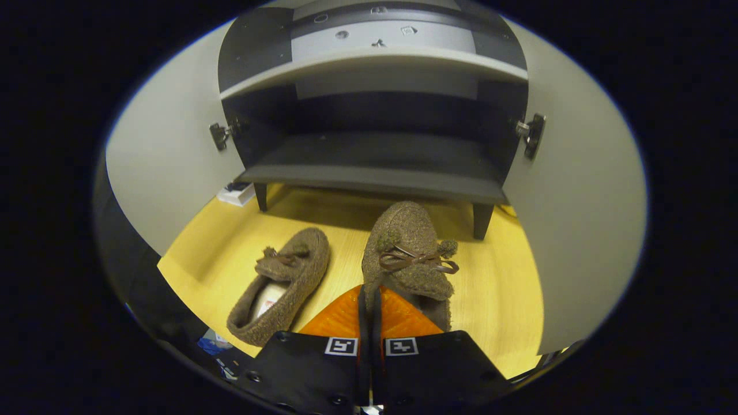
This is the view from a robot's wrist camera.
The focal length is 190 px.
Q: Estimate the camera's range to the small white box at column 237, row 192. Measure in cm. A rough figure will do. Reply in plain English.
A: From where the picture was taken, the small white box at column 237, row 192 is about 42 centimetres away.
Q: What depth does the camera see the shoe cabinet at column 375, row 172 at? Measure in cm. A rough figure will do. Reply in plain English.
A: The camera sees the shoe cabinet at column 375, row 172 at a depth of 26 centimetres.
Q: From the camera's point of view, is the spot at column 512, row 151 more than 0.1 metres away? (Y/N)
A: Y
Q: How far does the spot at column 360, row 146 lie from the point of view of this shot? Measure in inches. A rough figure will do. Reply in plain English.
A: The distance from the camera to the spot at column 360, row 146 is 14 inches.
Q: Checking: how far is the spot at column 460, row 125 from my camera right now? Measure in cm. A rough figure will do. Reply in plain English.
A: The estimated depth of the spot at column 460, row 125 from the camera is 39 centimetres.
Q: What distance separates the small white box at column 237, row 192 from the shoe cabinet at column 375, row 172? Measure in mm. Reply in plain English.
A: As the crow flies, the small white box at column 237, row 192 to the shoe cabinet at column 375, row 172 is 418 millimetres.
